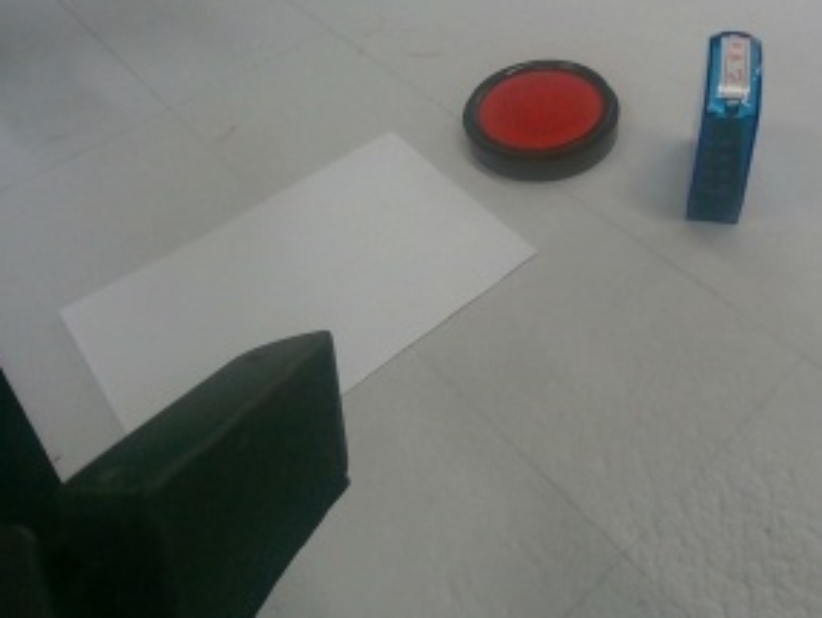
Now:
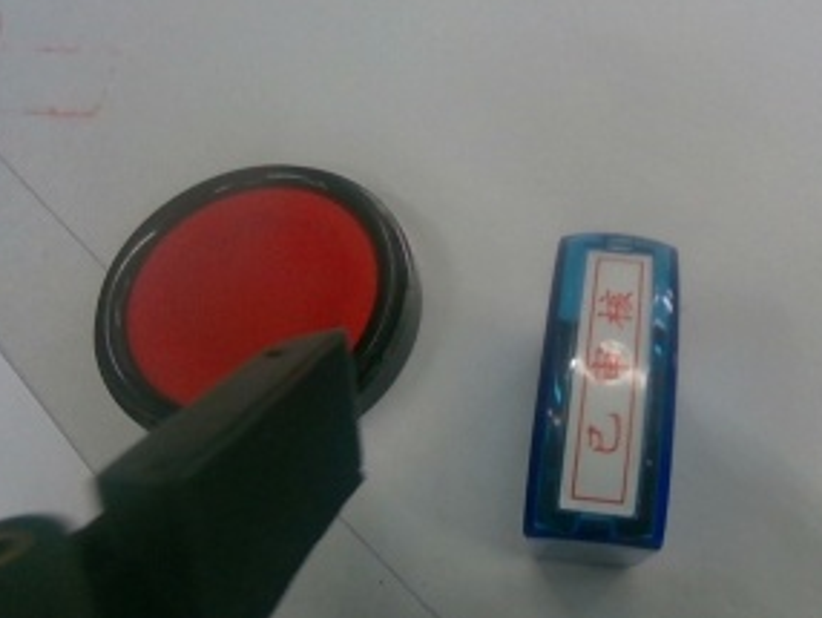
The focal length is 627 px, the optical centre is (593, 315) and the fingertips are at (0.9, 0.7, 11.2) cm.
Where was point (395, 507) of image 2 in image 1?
[612, 199]
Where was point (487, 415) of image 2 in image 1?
[657, 168]
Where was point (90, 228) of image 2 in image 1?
[443, 99]
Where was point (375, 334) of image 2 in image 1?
[599, 127]
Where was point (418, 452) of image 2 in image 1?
[622, 181]
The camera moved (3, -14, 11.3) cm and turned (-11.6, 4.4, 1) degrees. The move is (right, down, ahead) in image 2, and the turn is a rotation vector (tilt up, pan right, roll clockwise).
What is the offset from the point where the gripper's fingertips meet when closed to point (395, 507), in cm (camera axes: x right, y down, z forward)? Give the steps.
Match in image 1: (612, 199)
Lens distortion: small
With the camera's turn undone = (612, 199) rotated by (11.6, -4.4, -1) degrees = (560, 61)
Disparity in y = 61 - 507 = -446 px
Pixels from centre = 61 - 315 = -254 px
Depth = (focal length * move down - pixels from centre * move ahead) / disparity = (627 * (-14) - (-254) * 11.3) / (-446) = (-8778 - (-2870.2)) / (-446) = -5907.8 / (-446) = 13.2 cm
Right of the camera = (x - centre x) * depth / focal length = (395 - 593) * 13.2 / 627 = -4.2 cm
Down from the camera = (y - centre y) * depth / focal length = (507 - 315) * 13.2 / 627 = 4.0 cm
From the fingertips = (right, down, depth) - fingertips = (-4.2, 4.0, 13.2) - (0.9, 0.7, 11.2) = (-5.1, 3.3, 2.0) cm
Between the fingers? no
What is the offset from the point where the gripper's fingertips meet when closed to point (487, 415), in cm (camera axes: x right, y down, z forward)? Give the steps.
Match in image 1: (657, 168)
Lens distortion: small
With the camera's turn undone = (657, 168) rotated by (11.6, -4.4, -1) degrees = (607, 26)
Disparity in y = 26 - 415 = -389 px
Pixels from centre = 26 - 315 = -289 px
Depth = (focal length * move down - pixels from centre * move ahead) / disparity = (627 * (-14) - (-289) * 11.3) / (-389) = (-8778 - (-3265.7)) / (-389) = -5512.3 / (-389) = 14.2 cm
Right of the camera = (x - centre x) * depth / focal length = (487 - 593) * 14.2 / 627 = -2.4 cm
Down from the camera = (y - centre y) * depth / focal length = (415 - 315) * 14.2 / 627 = 2.3 cm
From the fingertips = (right, down, depth) - fingertips = (-2.4, 2.3, 14.2) - (0.9, 0.7, 11.2) = (-3.3, 1.6, 3.0) cm
Between the fingers? no
